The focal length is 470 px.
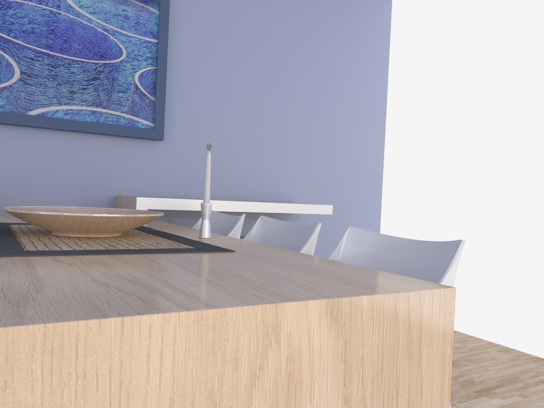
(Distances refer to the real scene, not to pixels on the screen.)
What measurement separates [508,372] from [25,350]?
262 cm

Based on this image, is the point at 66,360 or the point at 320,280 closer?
the point at 66,360

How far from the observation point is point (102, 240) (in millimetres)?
1407

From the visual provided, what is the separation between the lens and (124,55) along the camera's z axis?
9.12 feet

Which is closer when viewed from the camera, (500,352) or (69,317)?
(69,317)

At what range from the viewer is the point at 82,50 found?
8.73 ft

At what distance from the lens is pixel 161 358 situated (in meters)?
0.61

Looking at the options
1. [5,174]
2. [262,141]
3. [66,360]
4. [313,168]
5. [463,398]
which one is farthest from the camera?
[313,168]

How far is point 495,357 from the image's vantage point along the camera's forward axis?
277 cm

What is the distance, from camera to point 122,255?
1.13 metres

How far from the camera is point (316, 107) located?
3.59 metres

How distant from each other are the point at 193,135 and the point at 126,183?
1.77ft

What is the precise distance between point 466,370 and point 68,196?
94.9 inches

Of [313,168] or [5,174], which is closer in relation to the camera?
[5,174]

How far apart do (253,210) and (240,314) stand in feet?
7.06

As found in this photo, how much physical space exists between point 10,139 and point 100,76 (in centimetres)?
60

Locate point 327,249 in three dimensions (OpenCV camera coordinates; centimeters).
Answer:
(44, 36, 370)

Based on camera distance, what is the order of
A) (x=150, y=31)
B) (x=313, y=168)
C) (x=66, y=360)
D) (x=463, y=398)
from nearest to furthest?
1. (x=66, y=360)
2. (x=463, y=398)
3. (x=150, y=31)
4. (x=313, y=168)

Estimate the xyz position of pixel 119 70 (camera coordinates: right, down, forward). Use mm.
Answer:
(-895, -785, 2769)

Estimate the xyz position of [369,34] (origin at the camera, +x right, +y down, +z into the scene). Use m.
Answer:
(0.79, -1.38, 3.84)

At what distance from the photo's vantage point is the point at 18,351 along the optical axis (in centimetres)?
53

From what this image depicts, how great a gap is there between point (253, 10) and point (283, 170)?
114 centimetres

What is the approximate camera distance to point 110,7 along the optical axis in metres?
2.73
